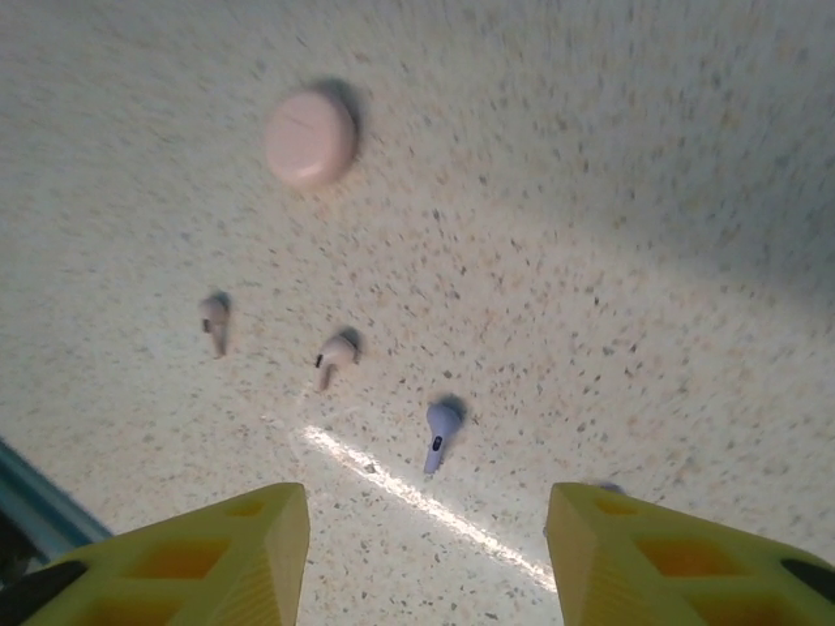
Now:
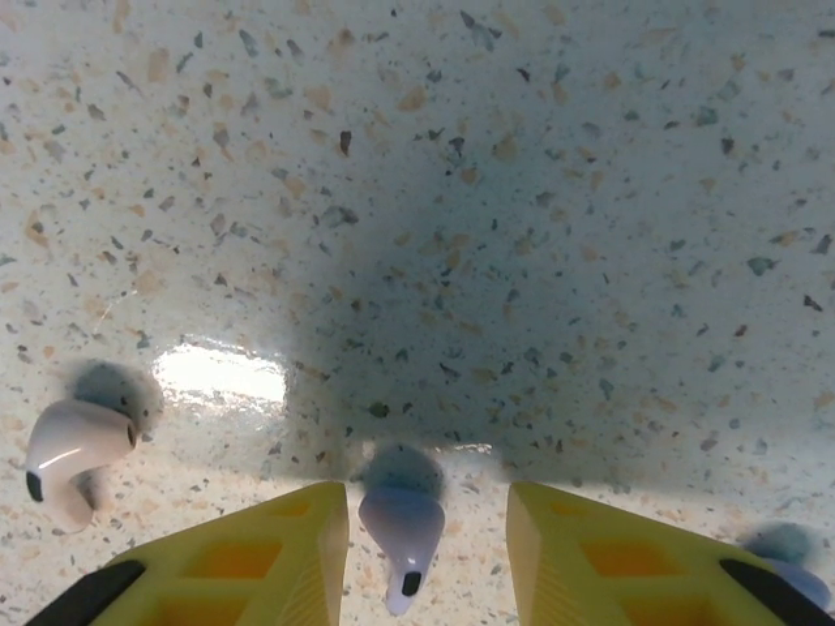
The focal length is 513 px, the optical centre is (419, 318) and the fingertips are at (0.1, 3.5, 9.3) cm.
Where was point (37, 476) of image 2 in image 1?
[322, 357]
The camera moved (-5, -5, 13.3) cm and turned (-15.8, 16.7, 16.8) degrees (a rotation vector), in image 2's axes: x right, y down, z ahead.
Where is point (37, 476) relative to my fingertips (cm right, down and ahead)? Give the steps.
Same point in image 1: (322, 357)
Lens distortion: small
Without the rotation = (322, 357) rotated by (15.8, -16.7, -16.8) degrees = (148, 265)
Parallax in y = 265 - 476 = -211 px
Pixels from centre = 265 - 318 = -53 px
Depth = (focal length * move down - pixels from centre * move ahead) / parallax = (513 * (-5) - (-53) * 13.3) / (-211) = (-2565 - (-704.9)) / (-211) = -1860.1 / (-211) = 8.8 cm
Right of the camera: about -6.7 cm
Down from the camera: about 2.8 cm
From the fingertips = (right, down, depth) - fingertips = (-6.7, 2.8, 8.8) - (0.1, 3.5, 9.3) = (-6.8, -0.7, -0.5) cm
Between the fingers? no
